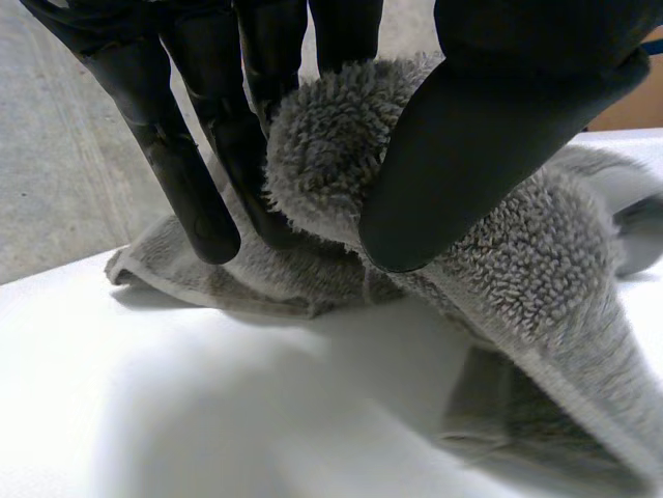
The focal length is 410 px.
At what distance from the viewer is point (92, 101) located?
1.533ft

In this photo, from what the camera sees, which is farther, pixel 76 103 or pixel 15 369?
pixel 76 103

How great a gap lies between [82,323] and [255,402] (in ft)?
0.604

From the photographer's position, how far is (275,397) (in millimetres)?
174

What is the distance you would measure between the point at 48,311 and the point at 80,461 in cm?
21.5

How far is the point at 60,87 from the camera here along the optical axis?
0.448 metres

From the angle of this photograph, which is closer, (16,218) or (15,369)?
(15,369)

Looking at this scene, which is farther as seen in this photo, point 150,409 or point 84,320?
point 84,320

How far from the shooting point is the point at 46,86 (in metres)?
0.440

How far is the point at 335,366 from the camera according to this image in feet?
0.621

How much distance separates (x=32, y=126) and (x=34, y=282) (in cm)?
17.2

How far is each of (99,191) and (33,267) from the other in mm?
112

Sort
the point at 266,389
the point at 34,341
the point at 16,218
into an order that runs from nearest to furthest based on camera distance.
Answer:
the point at 266,389 < the point at 34,341 < the point at 16,218

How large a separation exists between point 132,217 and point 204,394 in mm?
398

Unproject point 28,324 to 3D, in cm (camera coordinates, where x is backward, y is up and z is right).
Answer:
(-30.7, -5.5, -23.2)

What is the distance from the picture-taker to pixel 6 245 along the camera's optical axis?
0.444 metres

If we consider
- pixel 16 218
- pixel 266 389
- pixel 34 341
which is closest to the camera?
pixel 266 389

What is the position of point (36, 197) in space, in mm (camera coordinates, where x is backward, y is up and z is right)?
(-452, 61, -332)

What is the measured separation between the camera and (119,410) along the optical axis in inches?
7.27

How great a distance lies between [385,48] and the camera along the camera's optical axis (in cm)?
70.1

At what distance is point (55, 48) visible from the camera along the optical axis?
440mm

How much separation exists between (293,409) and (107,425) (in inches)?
3.29

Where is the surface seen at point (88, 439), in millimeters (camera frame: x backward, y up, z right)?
(-169, -79, -103)
